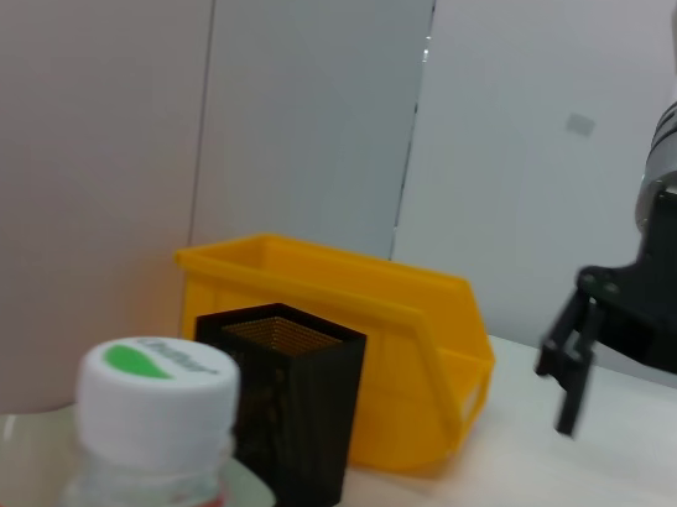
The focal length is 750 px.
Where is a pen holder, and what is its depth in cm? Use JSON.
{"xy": [282, 408], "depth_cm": 39.5}
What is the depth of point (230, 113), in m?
0.622
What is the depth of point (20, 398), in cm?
50.2
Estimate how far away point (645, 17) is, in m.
0.850
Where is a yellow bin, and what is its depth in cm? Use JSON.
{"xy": [352, 322], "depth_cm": 49.3}
